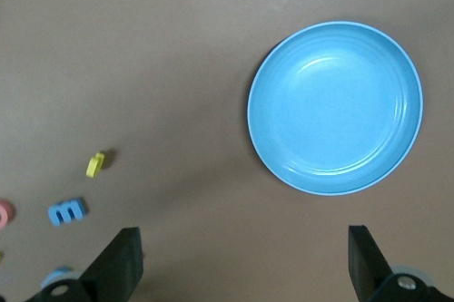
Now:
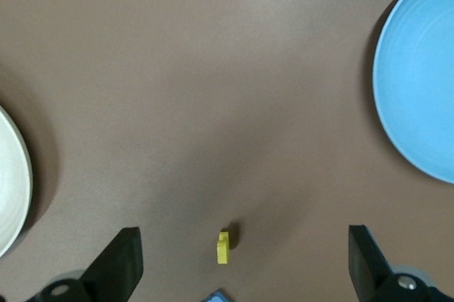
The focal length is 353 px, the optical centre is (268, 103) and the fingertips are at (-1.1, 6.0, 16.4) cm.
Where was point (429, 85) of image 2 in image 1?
[294, 104]
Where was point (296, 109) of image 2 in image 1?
[192, 83]
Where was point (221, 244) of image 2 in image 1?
[94, 160]
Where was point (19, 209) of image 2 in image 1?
out of view
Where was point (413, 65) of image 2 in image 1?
[289, 86]
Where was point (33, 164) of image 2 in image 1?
out of view
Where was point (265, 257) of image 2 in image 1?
[126, 184]
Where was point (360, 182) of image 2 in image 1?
[220, 155]
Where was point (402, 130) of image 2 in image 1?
[261, 128]
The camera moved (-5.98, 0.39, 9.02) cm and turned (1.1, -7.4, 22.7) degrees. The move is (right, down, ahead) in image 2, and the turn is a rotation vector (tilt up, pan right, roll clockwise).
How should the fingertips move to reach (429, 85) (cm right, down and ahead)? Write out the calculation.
Same point in image 1: (294, 104)
Lens distortion: small
With the camera's turn undone = (294, 104) rotated by (-1.1, 7.4, -22.7) degrees = (339, 91)
Parallax in x = 339 − 429 = -90 px
Pixels from centre = 339 − 268 = 71 px
Depth = (focal length × move right − pixels from centre × move ahead) ÷ parallax = (353 × (-5.98) − 71 × 9.02) ÷ (-90) = (-2110.94 − 640.42) ÷ (-90) = -2751.36 ÷ (-90) = 30.6 cm
Right of the camera = (x − centre x) × depth ÷ focal length = (429 − 268) × 30.6 ÷ 353 = 14.0 cm
Down from the camera = (y − centre y) × depth ÷ focal length = (85 − 103) × 30.6 ÷ 353 = -1.6 cm
Offset = (right, down, depth) − fingertips = (14.0, -1.6, 30.6) − (-1.1, 6.0, 16.4) = (15.1, -7.6, 14.2) cm
Is that point where the fingertips would close? no
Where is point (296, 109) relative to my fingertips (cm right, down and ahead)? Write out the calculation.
Same point in image 1: (192, 83)
Lens distortion: small
With the camera's turn undone = (192, 83) rotated by (-1.1, 7.4, -22.7) degrees = (237, 111)
Parallax in x = 237 − 296 = -59 px
Pixels from centre = 237 − 268 = -31 px
Depth = (focal length × move right − pixels from centre × move ahead) ÷ parallax = (353 × (-5.98) − (-31) × 9.02) ÷ (-59) = (-2110.94 − (-279.62)) ÷ (-59) = -1831.32 ÷ (-59) = 31.0 cm
Right of the camera = (x − centre x) × depth ÷ focal length = (296 − 268) × 31.0 ÷ 353 = 2.5 cm
Down from the camera = (y − centre y) × depth ÷ focal length = (109 − 103) × 31.0 ÷ 353 = 0.5 cm
Offset = (right, down, depth) − fingertips = (2.5, 0.5, 31.0) − (-1.1, 6.0, 16.4) = (3.6, -5.5, 14.6) cm
Is that point where the fingertips would close? no
